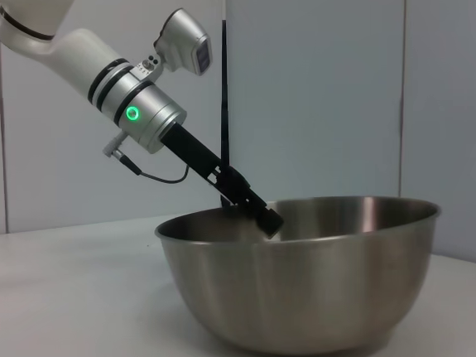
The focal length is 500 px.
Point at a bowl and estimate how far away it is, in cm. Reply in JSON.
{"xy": [328, 287], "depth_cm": 31.4}
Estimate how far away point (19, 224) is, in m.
0.799
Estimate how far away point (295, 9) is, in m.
0.802
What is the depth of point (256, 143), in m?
0.912
